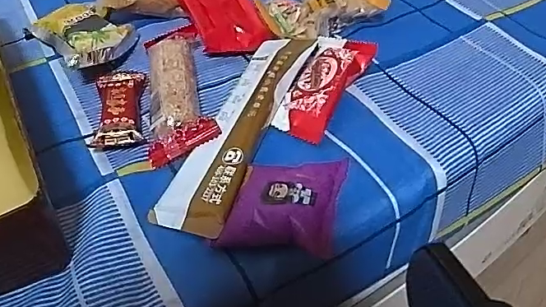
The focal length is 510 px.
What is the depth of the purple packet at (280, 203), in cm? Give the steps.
True span ≈ 4.1 cm
Endpoints: (276, 246), (285, 165)
Apparent span = √((285 − 276)² + (246 − 165)²) = 81 px
Distance from the camera = focal length × true span ÷ apparent span = 510 × 4.1 ÷ 81 = 25.8 cm
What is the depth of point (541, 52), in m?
0.36
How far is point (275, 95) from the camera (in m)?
0.32
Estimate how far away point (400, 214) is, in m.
0.27
